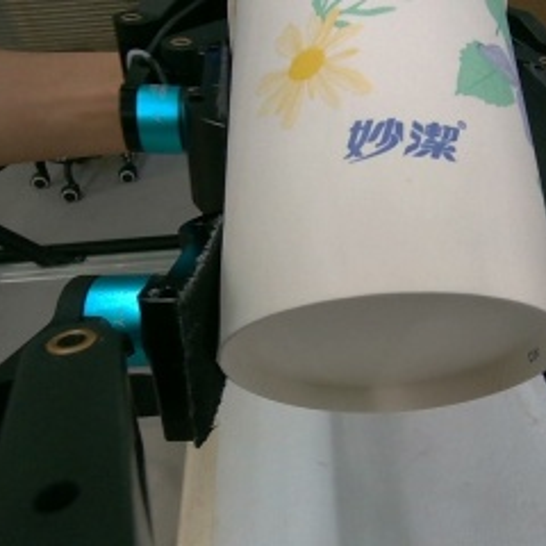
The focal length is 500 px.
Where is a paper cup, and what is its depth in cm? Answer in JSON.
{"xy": [394, 310], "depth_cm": 7.4}
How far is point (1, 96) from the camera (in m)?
0.274
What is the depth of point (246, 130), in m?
0.090
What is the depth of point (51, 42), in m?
2.486
